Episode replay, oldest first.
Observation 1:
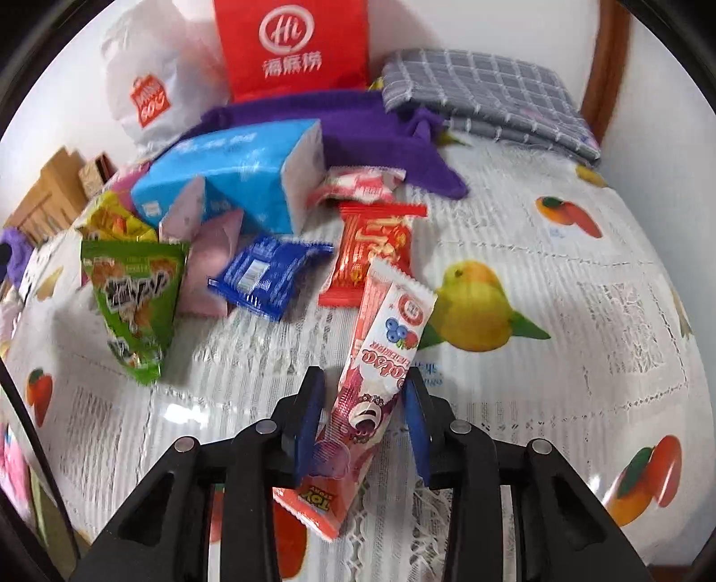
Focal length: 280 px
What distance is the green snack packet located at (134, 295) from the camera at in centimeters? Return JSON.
{"result_cm": 10.7}
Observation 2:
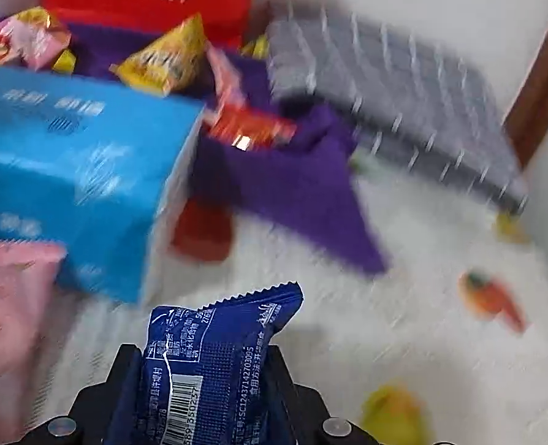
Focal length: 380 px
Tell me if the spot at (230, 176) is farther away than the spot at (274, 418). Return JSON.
{"result": true}
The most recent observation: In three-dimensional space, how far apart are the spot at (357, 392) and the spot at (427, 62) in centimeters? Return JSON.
{"result_cm": 45.4}
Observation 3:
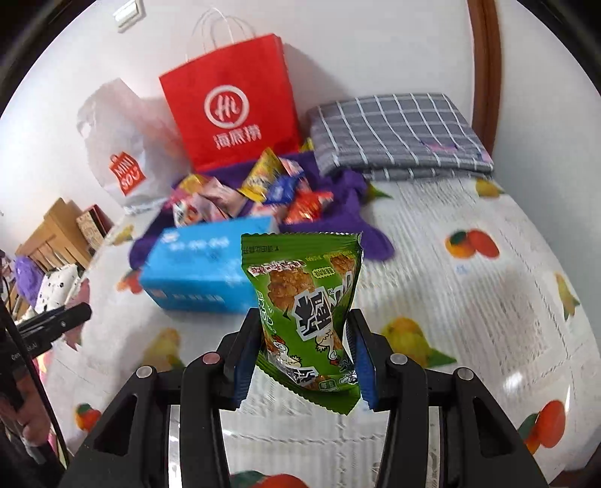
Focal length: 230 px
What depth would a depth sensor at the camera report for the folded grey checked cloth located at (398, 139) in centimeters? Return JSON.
{"result_cm": 34.8}
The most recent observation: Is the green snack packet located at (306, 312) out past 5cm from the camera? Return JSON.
{"result": true}
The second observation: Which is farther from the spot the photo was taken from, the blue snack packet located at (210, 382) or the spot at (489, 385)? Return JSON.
{"result": "spot at (489, 385)"}
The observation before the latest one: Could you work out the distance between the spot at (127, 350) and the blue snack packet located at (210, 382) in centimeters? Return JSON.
{"result_cm": 2.8}
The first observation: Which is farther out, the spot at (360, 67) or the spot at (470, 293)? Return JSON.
{"result": "spot at (360, 67)"}
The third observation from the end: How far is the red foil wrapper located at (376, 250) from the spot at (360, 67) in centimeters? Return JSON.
{"result_cm": 35.6}
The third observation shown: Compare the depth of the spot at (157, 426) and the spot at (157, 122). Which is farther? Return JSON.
{"result": "spot at (157, 122)"}
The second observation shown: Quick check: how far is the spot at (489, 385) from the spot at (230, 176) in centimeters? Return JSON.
{"result_cm": 19.2}
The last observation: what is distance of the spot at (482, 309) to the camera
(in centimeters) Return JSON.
{"result_cm": 17.8}
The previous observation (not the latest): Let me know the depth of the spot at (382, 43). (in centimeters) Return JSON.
{"result_cm": 44.1}
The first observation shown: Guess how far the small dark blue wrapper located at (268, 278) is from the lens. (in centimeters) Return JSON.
{"result_cm": 14.5}
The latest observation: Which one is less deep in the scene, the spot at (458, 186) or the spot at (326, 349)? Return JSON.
{"result": "spot at (326, 349)"}
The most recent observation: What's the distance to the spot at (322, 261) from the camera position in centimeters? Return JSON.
{"result_cm": 9.4}
